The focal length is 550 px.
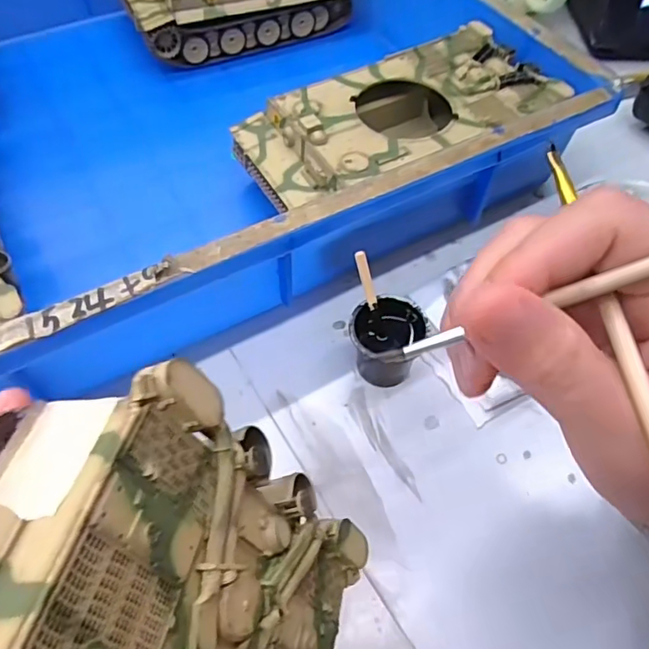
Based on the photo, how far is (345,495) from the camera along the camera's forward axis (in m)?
0.249

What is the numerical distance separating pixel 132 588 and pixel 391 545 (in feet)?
0.520

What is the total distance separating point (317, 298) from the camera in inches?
12.18

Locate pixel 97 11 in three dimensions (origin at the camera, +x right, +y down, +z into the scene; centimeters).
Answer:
(-19.1, -26.3, 46.3)

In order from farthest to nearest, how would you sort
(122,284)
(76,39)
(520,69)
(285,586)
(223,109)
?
(76,39)
(223,109)
(520,69)
(122,284)
(285,586)

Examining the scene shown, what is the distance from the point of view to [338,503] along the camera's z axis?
247mm

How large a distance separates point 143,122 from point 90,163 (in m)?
0.053

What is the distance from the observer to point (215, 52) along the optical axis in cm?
42.0

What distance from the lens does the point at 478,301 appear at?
0.130 m

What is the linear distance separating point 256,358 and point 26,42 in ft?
1.168

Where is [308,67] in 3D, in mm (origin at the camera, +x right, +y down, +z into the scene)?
(-13, -200, 428)

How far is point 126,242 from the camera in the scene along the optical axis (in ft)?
1.082

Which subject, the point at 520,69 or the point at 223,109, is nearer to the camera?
the point at 520,69

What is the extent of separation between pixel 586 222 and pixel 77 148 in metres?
0.347

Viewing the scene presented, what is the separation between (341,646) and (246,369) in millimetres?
133

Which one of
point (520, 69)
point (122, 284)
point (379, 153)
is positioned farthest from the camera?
point (520, 69)

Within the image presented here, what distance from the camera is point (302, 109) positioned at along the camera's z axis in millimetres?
310

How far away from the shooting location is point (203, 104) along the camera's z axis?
15.84 inches

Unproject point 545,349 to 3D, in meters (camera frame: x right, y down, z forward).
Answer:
(0.053, 0.006, 0.132)

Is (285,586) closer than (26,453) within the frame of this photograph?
No

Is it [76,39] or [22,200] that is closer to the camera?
[22,200]

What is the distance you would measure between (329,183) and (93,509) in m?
0.224

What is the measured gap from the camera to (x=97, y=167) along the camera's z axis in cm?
36.3
